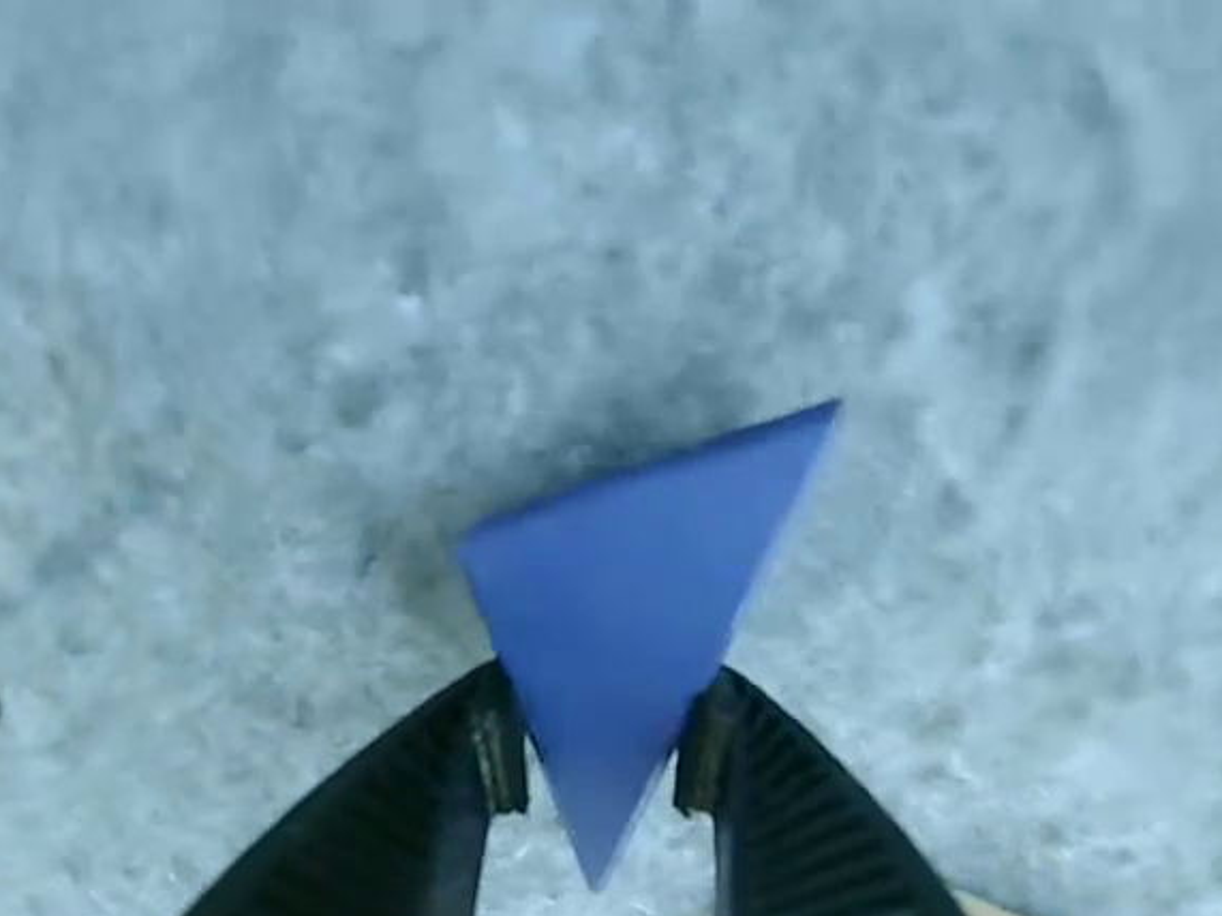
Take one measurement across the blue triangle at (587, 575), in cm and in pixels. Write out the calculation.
Physical size ≈ 3.2 cm
Edge pixels: (486, 520), (725, 650)
Size in pixels = √((725 - 486)² + (650 - 520)²) = 272 px
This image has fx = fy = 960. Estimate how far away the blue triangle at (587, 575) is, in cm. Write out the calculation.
Distance = focal length · physical size / size in pixels = 960 · 3.2 / 272 = 11.3 cm
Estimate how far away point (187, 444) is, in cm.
12.0
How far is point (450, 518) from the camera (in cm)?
12.3
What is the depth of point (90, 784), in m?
0.145
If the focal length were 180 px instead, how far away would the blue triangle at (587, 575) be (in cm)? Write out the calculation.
Distance = focal length · physical size / size in pixels = 180 · 3.2 / 272 = 2.1 cm
